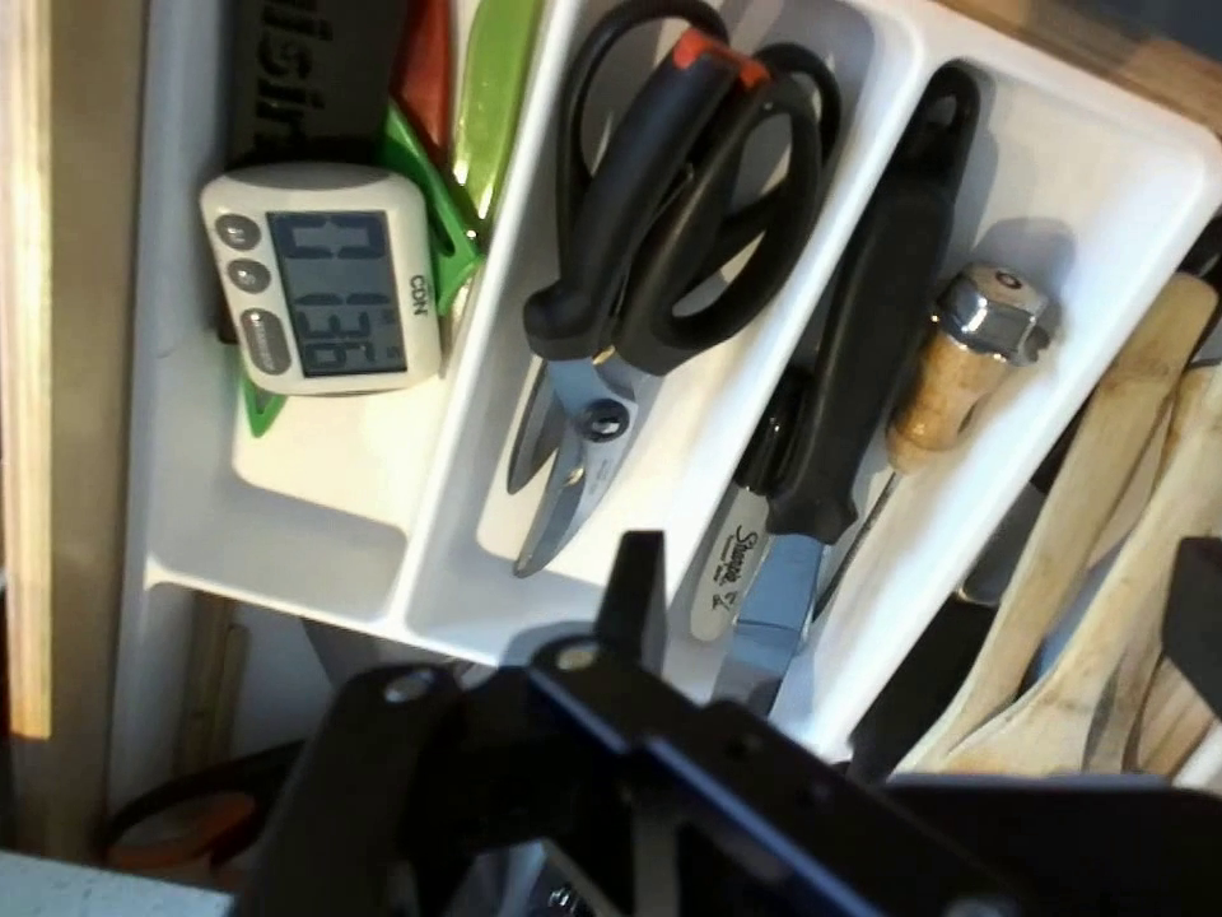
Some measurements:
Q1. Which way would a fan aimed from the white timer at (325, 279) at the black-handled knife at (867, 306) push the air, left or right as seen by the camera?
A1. right

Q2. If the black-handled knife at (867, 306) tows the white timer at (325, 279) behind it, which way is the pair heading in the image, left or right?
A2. right

